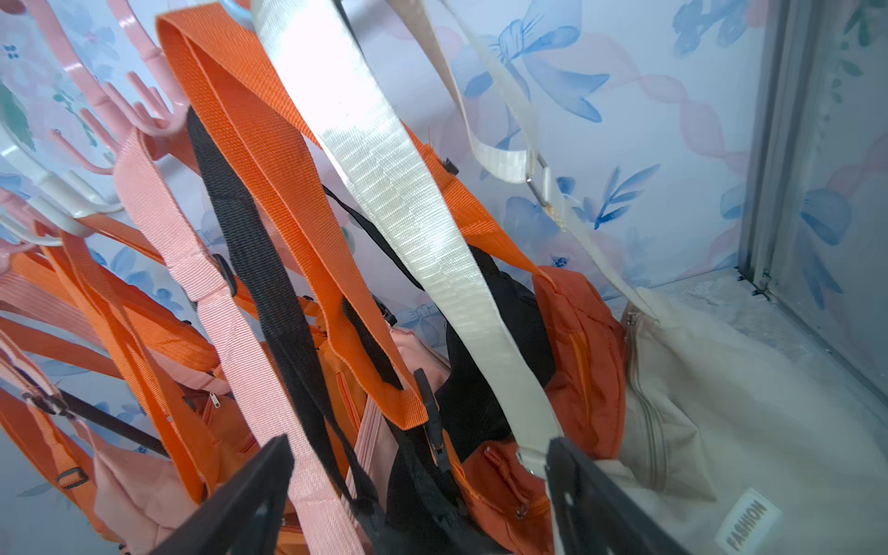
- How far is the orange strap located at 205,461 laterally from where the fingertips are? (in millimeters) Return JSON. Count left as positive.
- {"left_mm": 189}
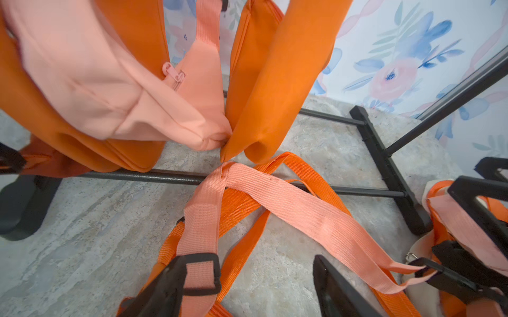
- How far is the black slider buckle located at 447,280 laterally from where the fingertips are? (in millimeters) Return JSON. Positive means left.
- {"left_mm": -222}
